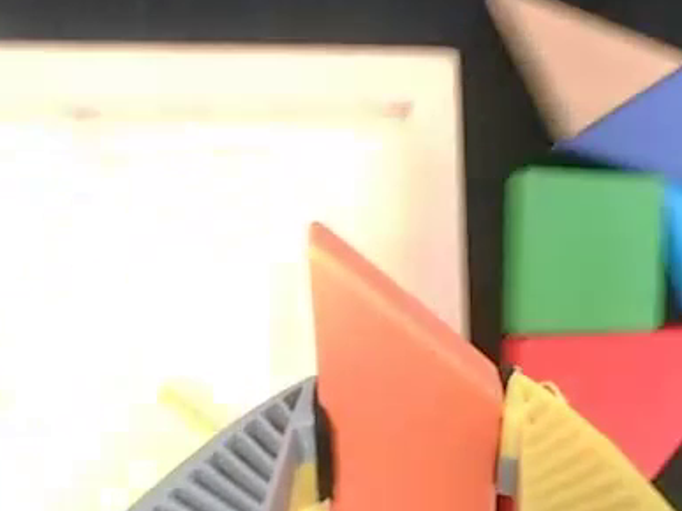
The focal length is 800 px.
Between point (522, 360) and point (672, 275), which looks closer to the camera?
point (522, 360)

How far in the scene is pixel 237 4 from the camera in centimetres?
15.9

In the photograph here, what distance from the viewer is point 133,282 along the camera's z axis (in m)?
0.16

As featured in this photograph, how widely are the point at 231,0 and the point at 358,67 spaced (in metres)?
0.03

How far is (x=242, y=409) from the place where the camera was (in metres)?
0.16

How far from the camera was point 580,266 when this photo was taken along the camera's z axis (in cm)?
17.6

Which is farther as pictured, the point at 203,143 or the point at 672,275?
the point at 672,275

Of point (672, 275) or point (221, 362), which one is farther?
point (672, 275)

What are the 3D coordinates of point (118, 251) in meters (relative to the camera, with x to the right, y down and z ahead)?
(-0.042, -0.001, 0.155)

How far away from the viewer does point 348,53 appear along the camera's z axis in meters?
0.16

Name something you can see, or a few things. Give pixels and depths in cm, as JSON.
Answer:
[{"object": "orange parallelogram", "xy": [402, 450], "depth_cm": 12.0}, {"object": "square wooden tray", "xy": [441, 168], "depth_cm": 16.7}, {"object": "tan triangle", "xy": [578, 53], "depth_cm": 17.7}]

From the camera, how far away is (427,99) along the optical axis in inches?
6.51

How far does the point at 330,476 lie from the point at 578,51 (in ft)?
0.36

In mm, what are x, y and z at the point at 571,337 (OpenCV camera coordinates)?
(51, 18, 175)

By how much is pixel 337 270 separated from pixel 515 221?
0.250 ft

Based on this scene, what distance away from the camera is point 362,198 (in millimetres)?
166

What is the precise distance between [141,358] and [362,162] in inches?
2.30

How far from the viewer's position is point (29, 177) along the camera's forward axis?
15.0cm
